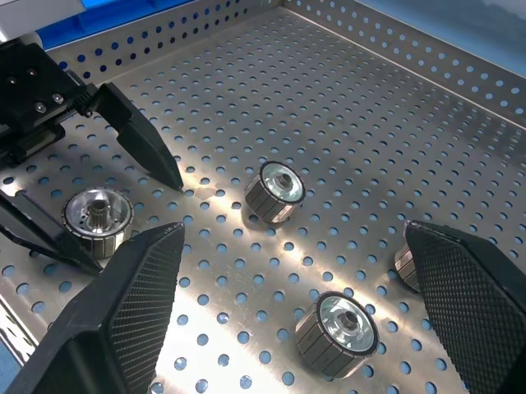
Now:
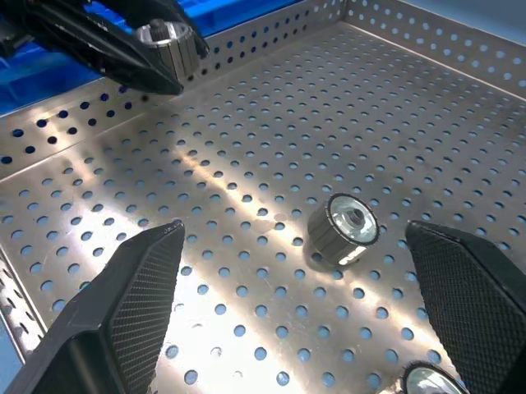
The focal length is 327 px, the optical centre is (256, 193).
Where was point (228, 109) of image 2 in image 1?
[171, 87]
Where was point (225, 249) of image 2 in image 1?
[170, 214]
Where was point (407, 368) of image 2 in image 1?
[321, 297]
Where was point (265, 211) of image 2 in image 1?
[207, 180]
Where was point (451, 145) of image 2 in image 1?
[373, 122]
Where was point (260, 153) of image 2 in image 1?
[202, 128]
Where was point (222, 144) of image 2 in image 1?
[166, 121]
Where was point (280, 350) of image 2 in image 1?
[220, 295]
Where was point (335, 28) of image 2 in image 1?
[275, 12]
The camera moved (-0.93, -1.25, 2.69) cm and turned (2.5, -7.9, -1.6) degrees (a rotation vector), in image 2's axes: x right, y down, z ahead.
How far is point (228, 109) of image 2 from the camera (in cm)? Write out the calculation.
Match in image 1: (171, 87)
Lens distortion: small
Corrected for the turn = (171, 87) rotated by (-2.5, 7.9, 1.6) degrees = (221, 103)
Parallax in x = 221 - 228 = -7 px, too small to triangulate
Depth ~ 30.8 cm
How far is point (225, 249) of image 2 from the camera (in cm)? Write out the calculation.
Match in image 1: (170, 214)
Lens distortion: small
Corrected for the turn = (170, 214) rotated by (-2.5, 7.9, 1.6) degrees = (216, 226)
Parallax in y = 226 - 249 = -23 px
Pixels from centre = 226 - 193 = 33 px
Depth = (focal length * move down - pixels from centre * move ahead) / parallax = (327 * (-1.25) - 33 * 2.69) / (-23) = (-408.75 - 88.77) / (-23) = -497.52 / (-23) = 21.6 cm
